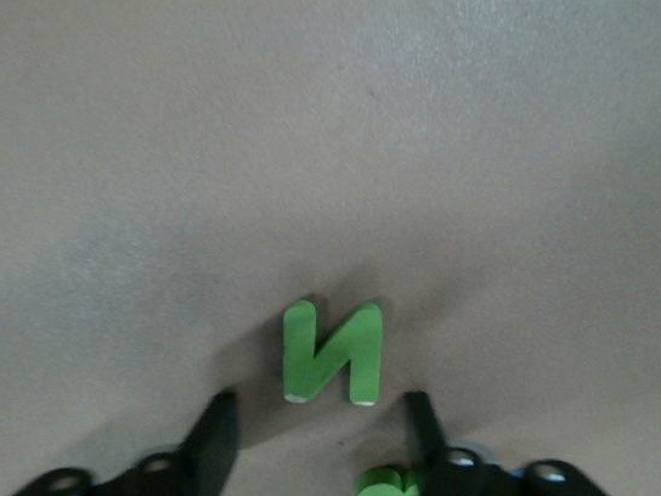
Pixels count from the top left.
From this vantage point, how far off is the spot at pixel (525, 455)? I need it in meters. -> 0.154
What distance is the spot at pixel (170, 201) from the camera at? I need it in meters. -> 0.145
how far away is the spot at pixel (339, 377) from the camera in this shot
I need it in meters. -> 0.152
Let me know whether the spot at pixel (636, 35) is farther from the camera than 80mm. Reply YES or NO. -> YES
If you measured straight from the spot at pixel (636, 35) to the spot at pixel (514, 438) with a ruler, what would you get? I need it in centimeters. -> 12.9
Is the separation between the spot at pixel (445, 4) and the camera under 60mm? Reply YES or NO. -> NO
